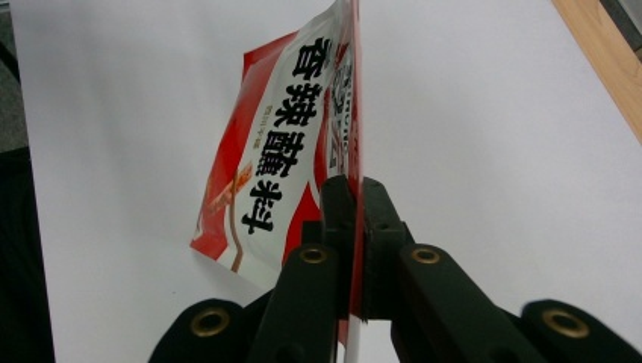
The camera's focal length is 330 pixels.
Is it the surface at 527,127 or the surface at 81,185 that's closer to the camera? The surface at 81,185 is the nearer one.
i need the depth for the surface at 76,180 Depth: 24 centimeters.
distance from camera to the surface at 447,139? Around 28 centimeters.
